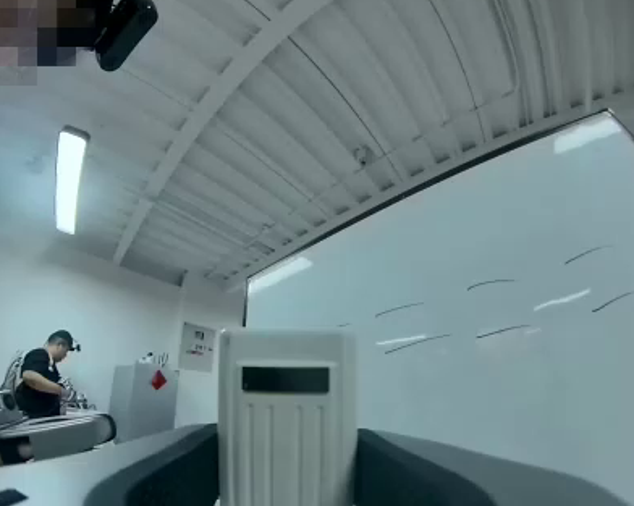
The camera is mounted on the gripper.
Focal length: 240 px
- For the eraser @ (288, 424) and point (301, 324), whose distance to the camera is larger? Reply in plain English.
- Point (301, 324) is deeper.
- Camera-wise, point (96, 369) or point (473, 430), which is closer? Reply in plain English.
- Should be point (473, 430).
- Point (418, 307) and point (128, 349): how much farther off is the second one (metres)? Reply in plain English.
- Roughly 1.358 m farther from the camera.
